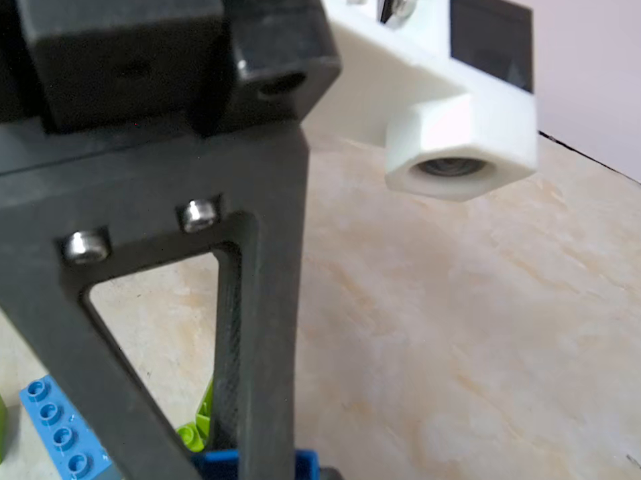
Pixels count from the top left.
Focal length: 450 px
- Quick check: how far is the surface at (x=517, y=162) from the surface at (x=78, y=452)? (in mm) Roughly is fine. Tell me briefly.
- Estimated: 207mm.
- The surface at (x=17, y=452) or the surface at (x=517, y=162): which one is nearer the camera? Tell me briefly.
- The surface at (x=517, y=162), by the look of it.
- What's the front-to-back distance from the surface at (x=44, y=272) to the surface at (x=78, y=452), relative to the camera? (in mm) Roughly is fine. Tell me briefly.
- About 130mm.
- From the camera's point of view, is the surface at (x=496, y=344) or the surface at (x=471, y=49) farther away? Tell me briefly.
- Looks like the surface at (x=496, y=344).
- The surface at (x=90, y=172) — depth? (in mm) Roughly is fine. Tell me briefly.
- I'd estimate 65mm.
